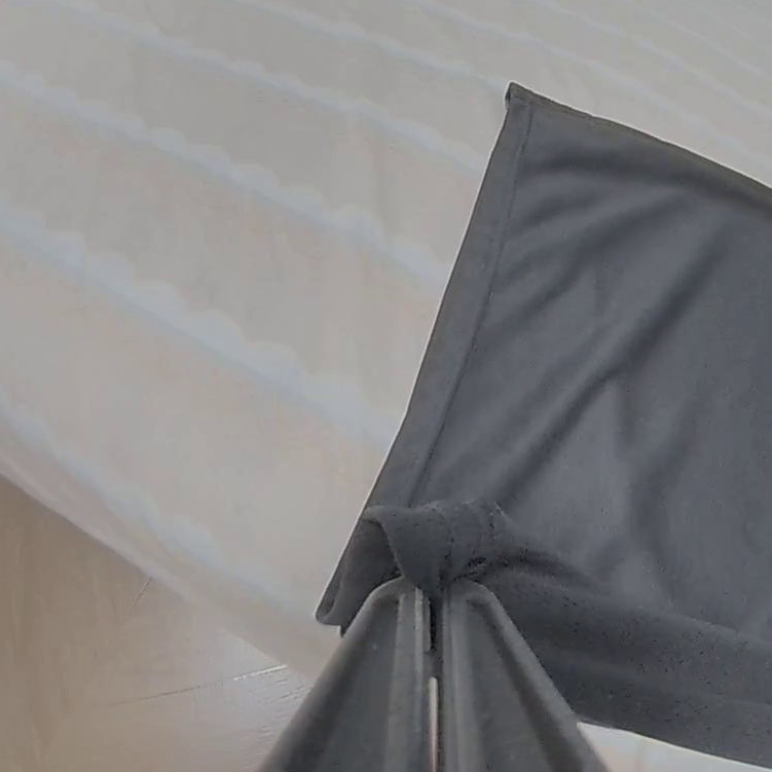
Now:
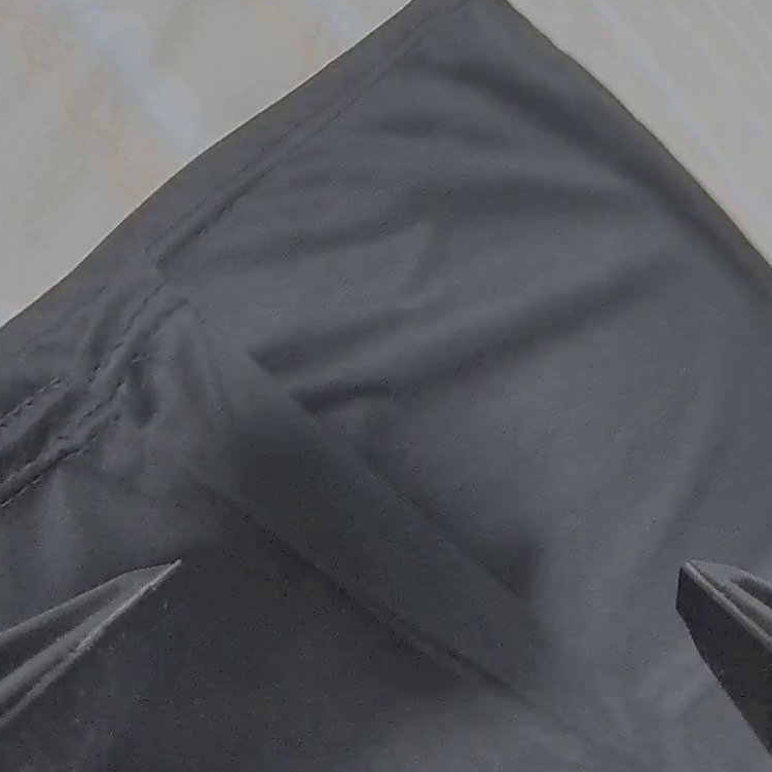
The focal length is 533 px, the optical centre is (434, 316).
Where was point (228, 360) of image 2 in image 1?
[536, 384]
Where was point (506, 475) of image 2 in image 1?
[701, 392]
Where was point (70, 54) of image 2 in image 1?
[333, 245]
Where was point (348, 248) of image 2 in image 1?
[560, 298]
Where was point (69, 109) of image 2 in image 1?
[358, 279]
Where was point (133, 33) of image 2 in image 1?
[361, 218]
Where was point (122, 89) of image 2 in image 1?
[381, 256]
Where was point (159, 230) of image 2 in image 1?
[459, 329]
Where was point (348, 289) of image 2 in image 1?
[572, 321]
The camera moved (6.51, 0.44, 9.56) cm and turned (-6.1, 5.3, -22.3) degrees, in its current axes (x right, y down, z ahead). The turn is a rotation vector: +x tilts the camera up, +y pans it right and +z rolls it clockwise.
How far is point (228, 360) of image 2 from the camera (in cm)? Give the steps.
In image 1: (536, 384)
Lens distortion: too large to triangulate
Estimated depth ≈ 12.9 cm
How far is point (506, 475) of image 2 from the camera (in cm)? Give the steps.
In image 1: (701, 392)
Lens distortion: too large to triangulate
Estimated depth ≈ 15.4 cm
